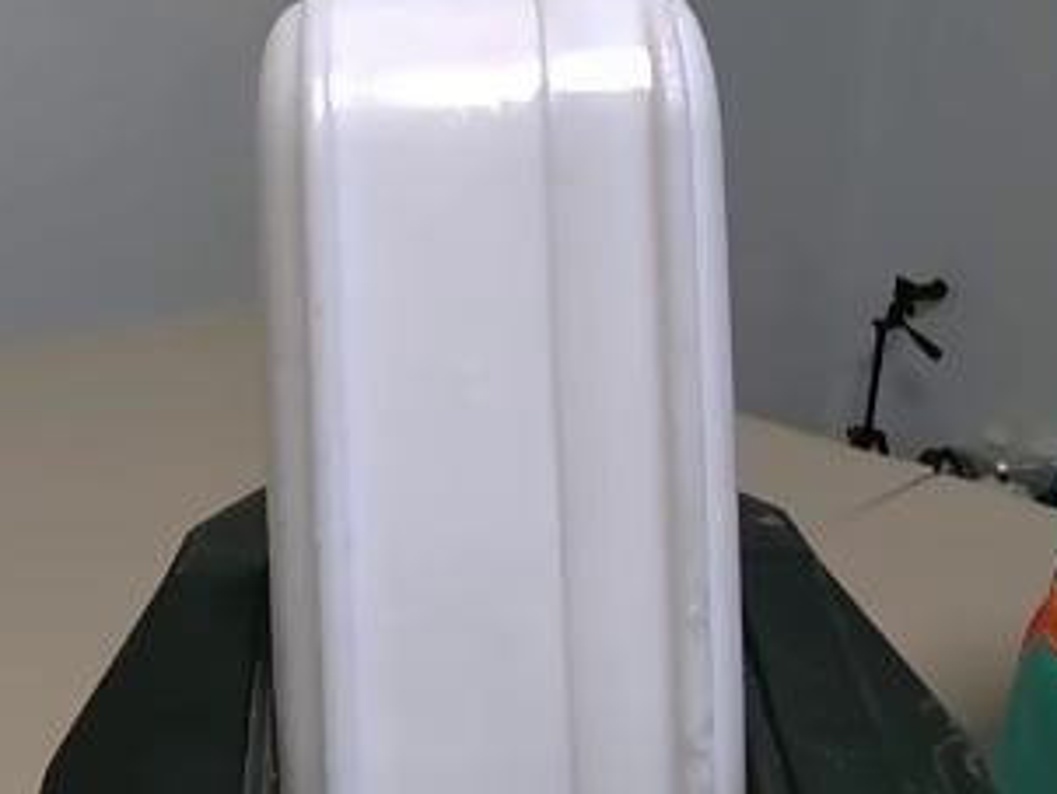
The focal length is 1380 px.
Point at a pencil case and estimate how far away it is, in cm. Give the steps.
Location: (498, 431)
Edge pixels: (272, 533), (734, 516)
Size in the image = √((734 − 272)² + (533 − 516)²) = 462 px
Actual size ≈ 2.8 cm
Distance = focal length × actual size / size in the image = 1380 × 2.8 / 462 = 8.4 cm
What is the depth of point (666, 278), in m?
0.08
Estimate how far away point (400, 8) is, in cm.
8.8
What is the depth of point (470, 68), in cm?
8.6
